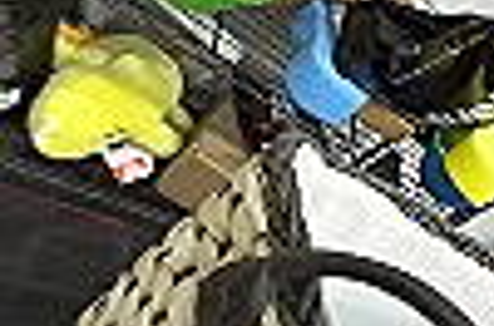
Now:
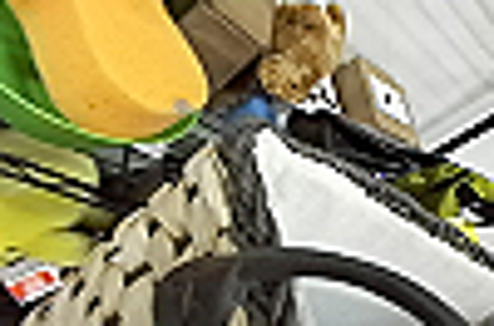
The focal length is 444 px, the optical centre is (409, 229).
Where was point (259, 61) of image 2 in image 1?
out of view
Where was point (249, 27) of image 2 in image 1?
out of view
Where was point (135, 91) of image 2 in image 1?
out of view
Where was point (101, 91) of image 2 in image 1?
out of view
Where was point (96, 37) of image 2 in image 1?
out of view
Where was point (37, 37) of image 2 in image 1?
out of view
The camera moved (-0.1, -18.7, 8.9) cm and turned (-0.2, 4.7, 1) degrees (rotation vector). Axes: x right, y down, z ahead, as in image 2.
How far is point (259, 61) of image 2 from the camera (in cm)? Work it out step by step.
Match in image 1: out of view, so can't triangulate
Estimated depth ~ 54.5 cm
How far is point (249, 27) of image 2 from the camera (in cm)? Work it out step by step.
Match in image 1: out of view, so can't triangulate
Estimated depth ~ 51.6 cm
